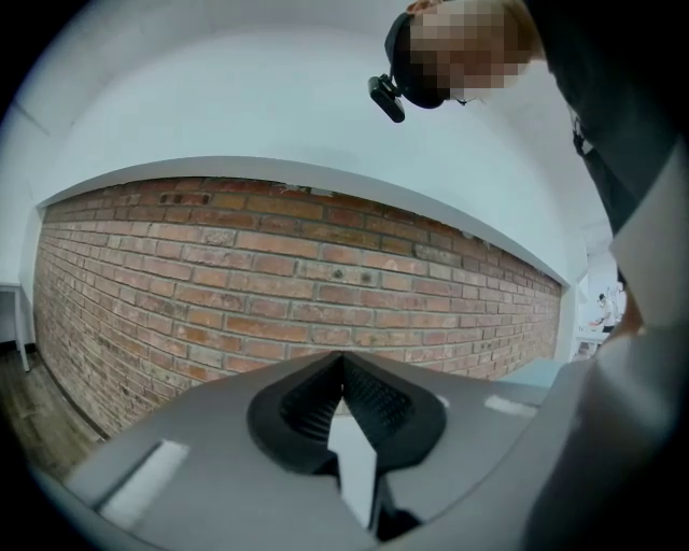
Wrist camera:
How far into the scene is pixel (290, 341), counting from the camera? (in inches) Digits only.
16.2
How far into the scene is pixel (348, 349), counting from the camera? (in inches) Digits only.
17.4
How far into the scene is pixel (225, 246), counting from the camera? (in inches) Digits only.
15.5
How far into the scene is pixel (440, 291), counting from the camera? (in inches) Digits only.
20.7
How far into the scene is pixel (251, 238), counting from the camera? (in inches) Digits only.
16.2
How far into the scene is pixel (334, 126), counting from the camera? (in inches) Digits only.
13.2
